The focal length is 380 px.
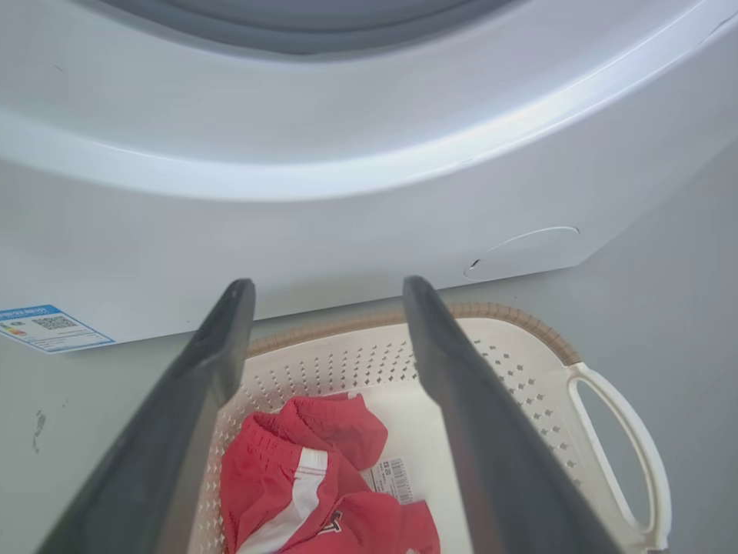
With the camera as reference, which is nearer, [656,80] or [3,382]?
[656,80]

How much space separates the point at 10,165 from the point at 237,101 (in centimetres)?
11.3

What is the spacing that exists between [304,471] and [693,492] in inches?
15.90

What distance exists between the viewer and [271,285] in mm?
334

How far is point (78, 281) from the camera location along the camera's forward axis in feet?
0.854

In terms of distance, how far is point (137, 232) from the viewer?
0.748 feet

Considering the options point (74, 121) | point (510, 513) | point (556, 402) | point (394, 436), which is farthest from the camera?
point (394, 436)

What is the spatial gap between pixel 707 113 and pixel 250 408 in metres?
0.401

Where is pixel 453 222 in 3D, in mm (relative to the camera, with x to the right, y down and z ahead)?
(66, -43, 305)

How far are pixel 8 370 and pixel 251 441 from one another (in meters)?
0.315

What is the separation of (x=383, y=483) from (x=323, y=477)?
96mm

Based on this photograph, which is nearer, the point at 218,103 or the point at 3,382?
the point at 218,103

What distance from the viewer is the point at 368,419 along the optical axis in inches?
14.51

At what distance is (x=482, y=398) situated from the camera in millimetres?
71

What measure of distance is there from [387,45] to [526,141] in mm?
109

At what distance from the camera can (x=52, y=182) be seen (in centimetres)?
17.7

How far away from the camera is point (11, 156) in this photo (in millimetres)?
160

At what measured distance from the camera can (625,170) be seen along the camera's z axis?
0.292 metres

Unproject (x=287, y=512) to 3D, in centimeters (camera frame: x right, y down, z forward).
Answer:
(-6.3, 18.2, 29.0)

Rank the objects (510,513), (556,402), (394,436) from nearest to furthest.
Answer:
(510,513)
(556,402)
(394,436)

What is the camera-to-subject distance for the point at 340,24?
0.544 ft

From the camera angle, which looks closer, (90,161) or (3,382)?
(90,161)

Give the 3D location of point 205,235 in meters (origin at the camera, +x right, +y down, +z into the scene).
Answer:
(-0.110, -0.027, 0.247)
